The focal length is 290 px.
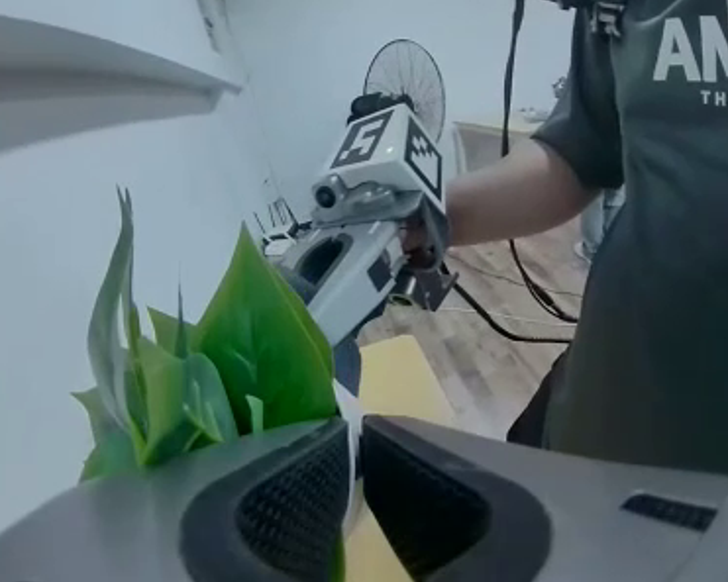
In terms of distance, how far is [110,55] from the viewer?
1.460 feet

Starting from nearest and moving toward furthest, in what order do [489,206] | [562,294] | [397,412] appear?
1. [489,206]
2. [397,412]
3. [562,294]

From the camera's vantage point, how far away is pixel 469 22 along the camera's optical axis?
1914mm

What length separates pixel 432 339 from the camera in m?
1.524

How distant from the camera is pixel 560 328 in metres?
1.395

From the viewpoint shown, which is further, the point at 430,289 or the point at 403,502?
the point at 430,289

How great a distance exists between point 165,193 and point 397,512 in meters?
1.107

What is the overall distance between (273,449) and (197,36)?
5.894 ft

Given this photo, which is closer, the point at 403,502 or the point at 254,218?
the point at 403,502

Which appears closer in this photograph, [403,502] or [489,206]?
[403,502]

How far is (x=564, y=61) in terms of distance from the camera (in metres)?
2.062

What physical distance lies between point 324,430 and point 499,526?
0.209 ft

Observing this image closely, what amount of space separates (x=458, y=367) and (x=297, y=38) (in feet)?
8.754

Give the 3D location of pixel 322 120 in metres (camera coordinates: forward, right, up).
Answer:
(2.278, -0.345, 1.458)

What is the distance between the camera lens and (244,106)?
6.695 feet

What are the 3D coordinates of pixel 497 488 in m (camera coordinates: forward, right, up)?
(0.055, 0.029, -0.043)

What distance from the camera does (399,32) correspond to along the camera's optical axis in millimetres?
1941

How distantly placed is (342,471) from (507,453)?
0.056m

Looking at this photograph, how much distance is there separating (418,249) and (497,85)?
2.953 meters

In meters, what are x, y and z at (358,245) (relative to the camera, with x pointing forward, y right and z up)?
(0.188, -0.004, 0.029)

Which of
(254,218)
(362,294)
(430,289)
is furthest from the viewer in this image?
(254,218)

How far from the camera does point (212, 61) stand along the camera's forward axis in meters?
1.235

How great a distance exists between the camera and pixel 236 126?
192.6 cm
